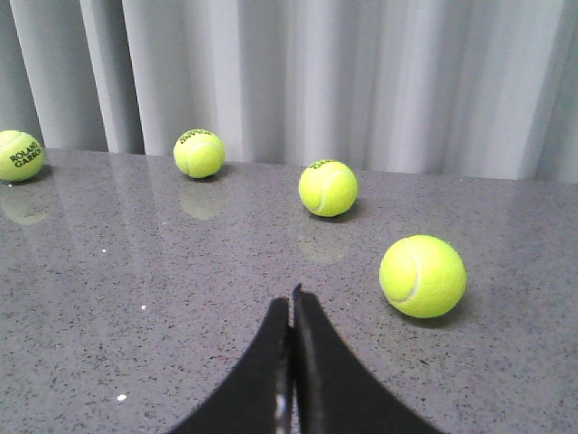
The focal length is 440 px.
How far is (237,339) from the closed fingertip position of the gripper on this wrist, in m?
0.240

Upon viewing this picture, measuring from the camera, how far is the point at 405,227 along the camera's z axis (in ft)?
1.639

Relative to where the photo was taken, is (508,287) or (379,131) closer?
(508,287)

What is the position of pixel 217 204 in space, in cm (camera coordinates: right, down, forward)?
(-9.4, -0.3, 55.3)

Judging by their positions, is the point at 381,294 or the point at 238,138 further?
the point at 238,138

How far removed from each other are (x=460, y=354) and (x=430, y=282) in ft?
0.184

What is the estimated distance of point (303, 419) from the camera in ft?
0.283

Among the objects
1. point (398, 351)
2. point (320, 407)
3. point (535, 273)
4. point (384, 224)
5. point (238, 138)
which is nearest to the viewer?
point (320, 407)

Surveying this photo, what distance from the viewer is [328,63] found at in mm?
593

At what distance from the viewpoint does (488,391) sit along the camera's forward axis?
0.299 meters

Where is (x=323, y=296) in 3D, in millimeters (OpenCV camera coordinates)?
(28, 78, 390)

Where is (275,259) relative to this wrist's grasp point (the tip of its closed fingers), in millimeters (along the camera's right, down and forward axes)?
(-17, 21, 324)

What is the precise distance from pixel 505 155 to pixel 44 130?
2.309 feet

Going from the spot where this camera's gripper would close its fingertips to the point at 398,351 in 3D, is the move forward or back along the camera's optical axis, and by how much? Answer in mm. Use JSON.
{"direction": "forward", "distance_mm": 214}

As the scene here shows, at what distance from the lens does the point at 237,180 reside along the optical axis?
2.050 feet

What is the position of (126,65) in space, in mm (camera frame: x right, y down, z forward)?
(-249, -213, 669)

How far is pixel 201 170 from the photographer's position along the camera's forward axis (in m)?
0.594

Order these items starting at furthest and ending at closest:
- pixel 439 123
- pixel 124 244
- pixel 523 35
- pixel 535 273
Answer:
pixel 439 123 > pixel 523 35 > pixel 124 244 > pixel 535 273

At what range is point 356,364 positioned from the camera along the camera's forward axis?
0.265 feet

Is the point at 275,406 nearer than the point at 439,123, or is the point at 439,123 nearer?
the point at 275,406

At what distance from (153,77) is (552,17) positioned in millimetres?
524

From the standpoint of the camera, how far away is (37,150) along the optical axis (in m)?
0.606

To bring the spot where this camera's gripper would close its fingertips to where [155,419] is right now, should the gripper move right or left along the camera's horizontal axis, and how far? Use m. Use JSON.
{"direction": "left", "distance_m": 0.087}

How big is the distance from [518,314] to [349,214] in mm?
216

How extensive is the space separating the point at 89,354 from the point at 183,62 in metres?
0.455

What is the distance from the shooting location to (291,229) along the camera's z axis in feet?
1.626

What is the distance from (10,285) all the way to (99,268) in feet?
0.248
